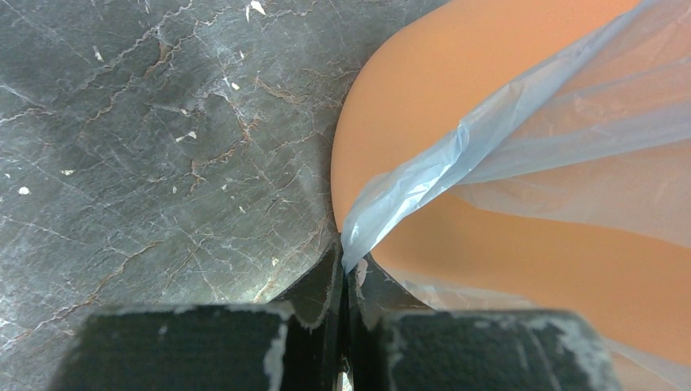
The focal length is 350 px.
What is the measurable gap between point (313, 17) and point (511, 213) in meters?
0.147

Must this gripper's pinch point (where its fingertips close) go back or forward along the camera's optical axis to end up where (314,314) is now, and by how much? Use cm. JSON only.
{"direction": "back", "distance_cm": 7.9}

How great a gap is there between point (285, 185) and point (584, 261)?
5.34 inches

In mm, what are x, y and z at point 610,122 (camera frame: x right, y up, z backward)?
(88, 25, -118)

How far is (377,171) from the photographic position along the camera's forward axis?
16.8 cm

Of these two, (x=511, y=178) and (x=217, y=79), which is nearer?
(x=511, y=178)

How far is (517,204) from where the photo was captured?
132 mm

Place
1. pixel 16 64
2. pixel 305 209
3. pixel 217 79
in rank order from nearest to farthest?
1. pixel 16 64
2. pixel 217 79
3. pixel 305 209

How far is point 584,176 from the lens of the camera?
0.121 meters

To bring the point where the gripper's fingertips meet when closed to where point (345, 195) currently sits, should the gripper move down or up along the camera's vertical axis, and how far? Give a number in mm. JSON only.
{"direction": "up", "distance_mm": 19}

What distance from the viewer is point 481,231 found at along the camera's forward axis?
137mm

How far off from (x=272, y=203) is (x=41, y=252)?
0.092 meters

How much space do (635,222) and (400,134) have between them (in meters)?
0.093

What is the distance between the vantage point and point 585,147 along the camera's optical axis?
122 mm

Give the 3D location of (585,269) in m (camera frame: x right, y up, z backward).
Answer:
(0.078, -0.024, -0.115)

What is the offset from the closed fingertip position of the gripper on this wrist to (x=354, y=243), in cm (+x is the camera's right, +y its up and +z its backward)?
(0.3, 0.1, 2.1)

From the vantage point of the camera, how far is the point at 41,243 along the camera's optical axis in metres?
0.124

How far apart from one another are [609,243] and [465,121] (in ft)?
0.215

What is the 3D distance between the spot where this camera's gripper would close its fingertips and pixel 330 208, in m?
0.060

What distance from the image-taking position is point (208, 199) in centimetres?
16.1

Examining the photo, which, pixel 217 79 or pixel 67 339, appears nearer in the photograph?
pixel 67 339

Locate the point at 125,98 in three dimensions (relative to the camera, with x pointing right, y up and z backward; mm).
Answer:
(-90, 39, -139)

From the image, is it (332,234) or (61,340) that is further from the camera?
(332,234)

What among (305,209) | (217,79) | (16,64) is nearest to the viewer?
(16,64)

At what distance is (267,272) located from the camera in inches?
7.16

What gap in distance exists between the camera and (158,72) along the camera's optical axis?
0.146 metres

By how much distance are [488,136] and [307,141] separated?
0.097 m
